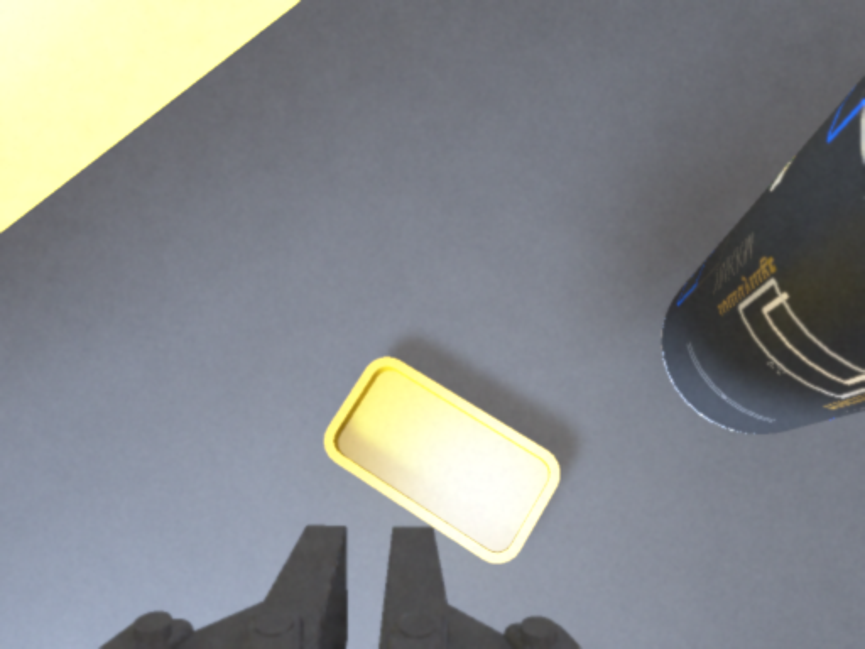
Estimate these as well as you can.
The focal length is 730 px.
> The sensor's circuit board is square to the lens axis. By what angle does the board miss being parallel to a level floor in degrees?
15
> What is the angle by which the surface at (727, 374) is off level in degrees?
90
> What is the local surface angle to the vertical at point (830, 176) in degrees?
0
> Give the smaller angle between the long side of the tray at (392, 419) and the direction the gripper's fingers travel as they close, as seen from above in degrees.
31
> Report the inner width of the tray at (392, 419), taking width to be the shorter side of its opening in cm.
3
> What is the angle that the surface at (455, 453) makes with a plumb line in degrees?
90
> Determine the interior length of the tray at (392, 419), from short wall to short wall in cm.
6
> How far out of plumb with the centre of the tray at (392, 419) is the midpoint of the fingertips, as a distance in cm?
3
